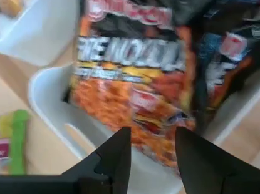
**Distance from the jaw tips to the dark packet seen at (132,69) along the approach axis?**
3.8 cm

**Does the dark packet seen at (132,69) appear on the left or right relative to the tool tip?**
left

